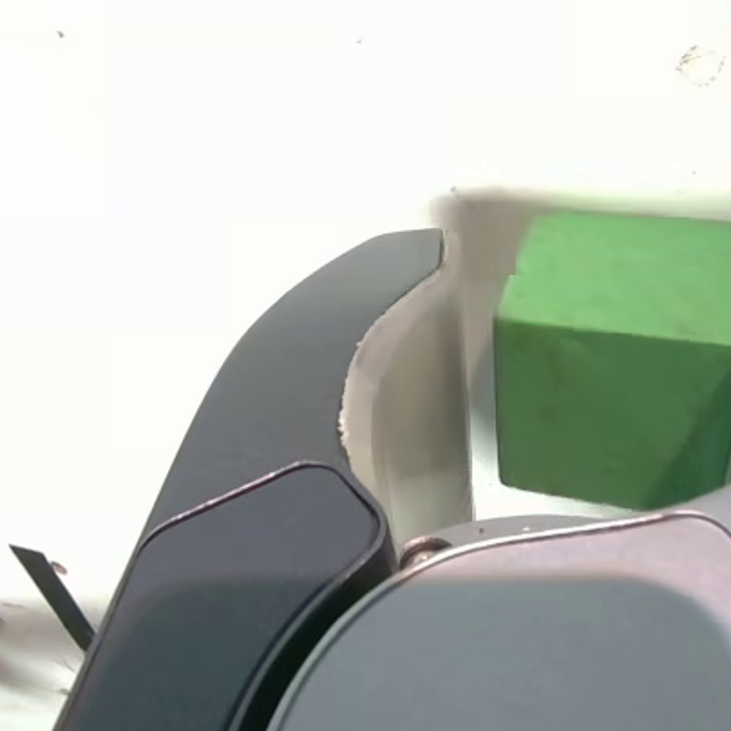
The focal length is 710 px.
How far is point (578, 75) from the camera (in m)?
0.126
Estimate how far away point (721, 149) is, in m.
0.125
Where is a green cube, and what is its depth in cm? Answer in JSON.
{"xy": [625, 312], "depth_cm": 10.9}
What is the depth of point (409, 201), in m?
0.152
